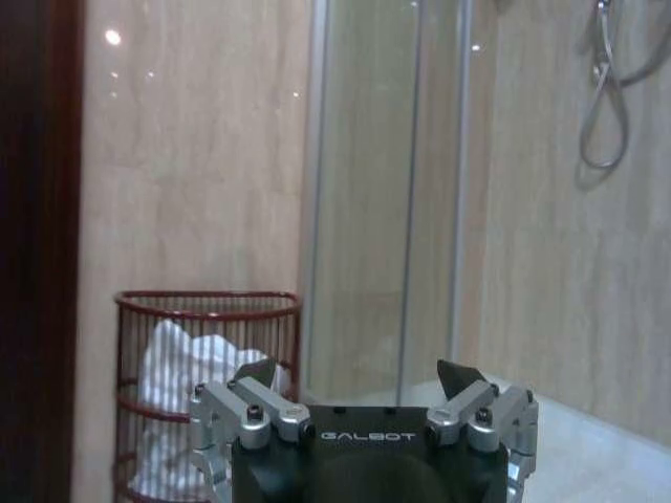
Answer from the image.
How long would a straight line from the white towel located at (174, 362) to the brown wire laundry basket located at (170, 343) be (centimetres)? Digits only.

2.7

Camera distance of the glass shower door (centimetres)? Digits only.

73.2

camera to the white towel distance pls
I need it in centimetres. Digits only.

62.0

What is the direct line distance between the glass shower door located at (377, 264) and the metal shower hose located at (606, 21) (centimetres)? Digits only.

108.1

